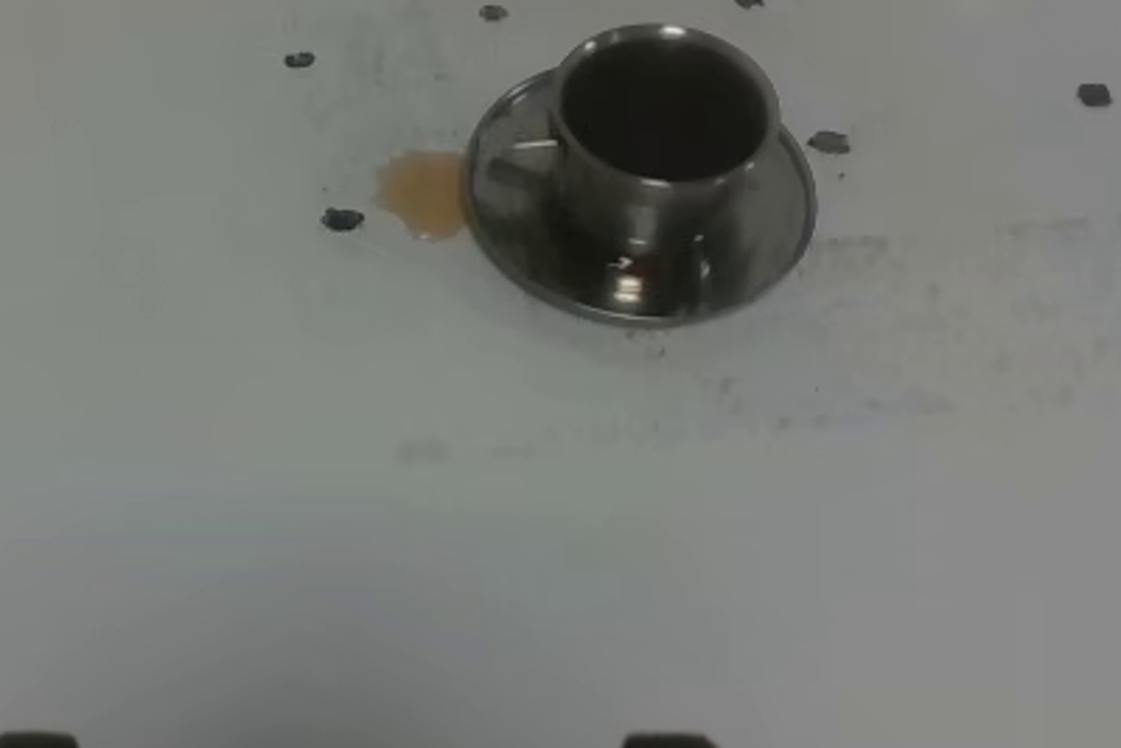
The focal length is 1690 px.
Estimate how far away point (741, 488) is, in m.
0.409
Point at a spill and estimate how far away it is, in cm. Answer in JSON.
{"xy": [421, 186], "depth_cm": 46.3}
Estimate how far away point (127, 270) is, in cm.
44.3
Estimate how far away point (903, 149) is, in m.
0.476
